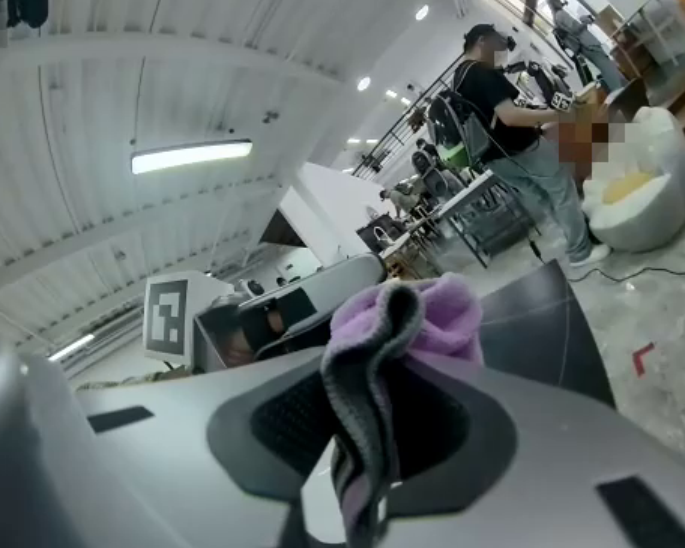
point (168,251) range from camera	329.7 cm
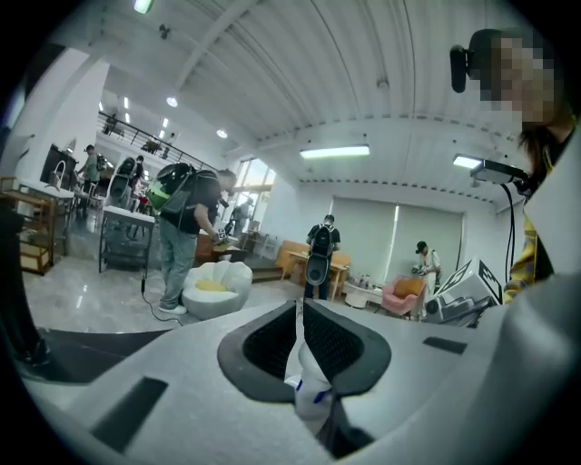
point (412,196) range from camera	272.6 cm
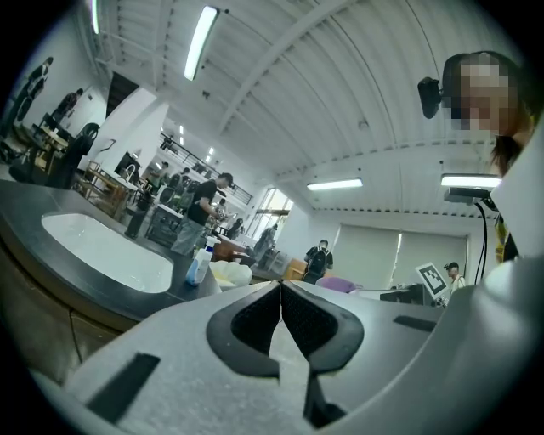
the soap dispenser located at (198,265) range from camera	35.8 cm
